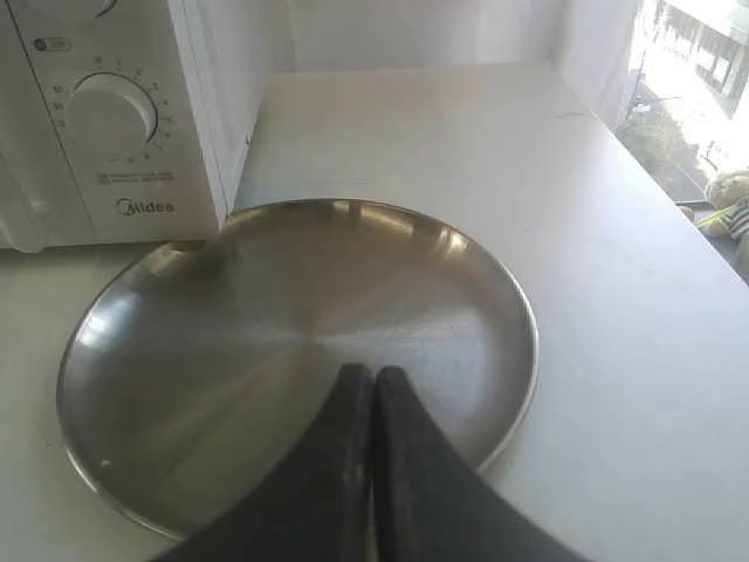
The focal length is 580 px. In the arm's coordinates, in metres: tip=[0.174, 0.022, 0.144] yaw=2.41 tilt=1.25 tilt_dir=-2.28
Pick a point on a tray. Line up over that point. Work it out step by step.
Tray: at (235, 294)
Where the gripper would land: below the picture
Error right in the picture ≈ -0.099 m
Error up in the picture ≈ 0.207 m
Picture right, in the arm's axes = (cos(yaw), sin(yaw)) = (cos(2.41), sin(2.41)) = (-0.744, 0.668)
Picture up, in the arm's axes = (-sin(yaw), cos(yaw)) = (-0.668, -0.744)
Move = error right · picture right + error up · picture up = -0.099 · (-0.744, 0.668) + 0.207 · (-0.668, -0.744) = (-0.065, -0.220) m
Target = tip + move = (0.174, 0.022) + (-0.065, -0.220) = (0.109, -0.198) m
Length of the move = √((-0.065)² + (-0.220)²) = 0.229 m
Lined up already (within 0.02 m)? 0.229 ≥ 0.02, so no
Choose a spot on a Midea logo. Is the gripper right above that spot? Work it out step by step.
Midea logo: at (146, 207)
Where the gripper would land: below the picture
Error right in the picture ≈ -0.157 m
Error up in the picture ≈ 0.251 m
Picture right, in the arm's axes = (cos(yaw), sin(yaw)) = (cos(2.41), sin(2.41)) = (-0.744, 0.668)
Picture up, in the arm's axes = (-sin(yaw), cos(yaw)) = (-0.668, -0.744)
Move = error right · picture right + error up · picture up = -0.157 · (-0.744, 0.668) + 0.251 · (-0.668, -0.744) = (-0.051, -0.292) m
Target = tip + move = (0.174, 0.022) + (-0.051, -0.292) = (0.123, -0.270) m
Length of the move = √((-0.051)² + (-0.292)²) = 0.296 m
Lined up (within 0.02 m)? 0.296 ≥ 0.02, so no
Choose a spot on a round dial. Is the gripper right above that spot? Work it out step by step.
Round dial: at (111, 117)
Where the gripper would land: below the picture
Error right in the picture ≈ -0.151 m
Error up in the picture ≈ 0.235 m
Picture right, in the arm's axes = (cos(yaw), sin(yaw)) = (cos(2.41), sin(2.41)) = (-0.744, 0.668)
Picture up, in the arm's axes = (-sin(yaw), cos(yaw)) = (-0.668, -0.744)
Move = error right · picture right + error up · picture up = -0.151 · (-0.744, 0.668) + 0.235 · (-0.668, -0.744) = (-0.045, -0.276) m
Target = tip + move = (0.174, 0.022) + (-0.045, -0.276) = (0.129, -0.254) m
Length of the move = √((-0.045)² + (-0.276)²) = 0.280 m
Lined up (within 0.02 m)? 0.280 ≥ 0.02, so no
